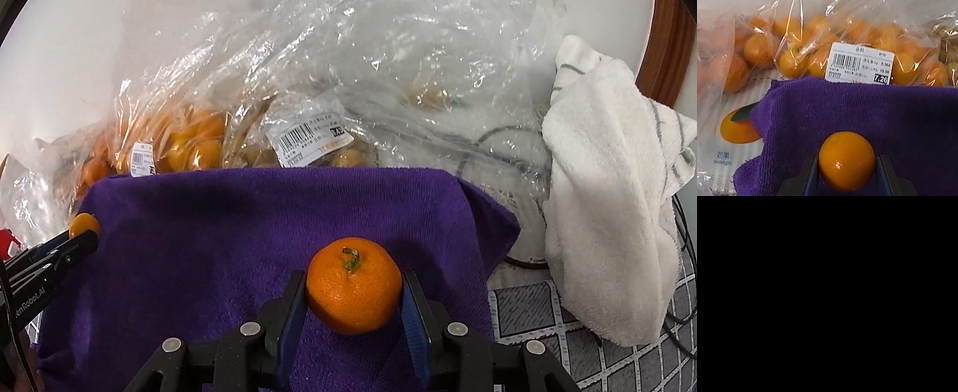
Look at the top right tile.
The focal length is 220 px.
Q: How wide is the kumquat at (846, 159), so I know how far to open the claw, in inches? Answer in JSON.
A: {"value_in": 1.2}
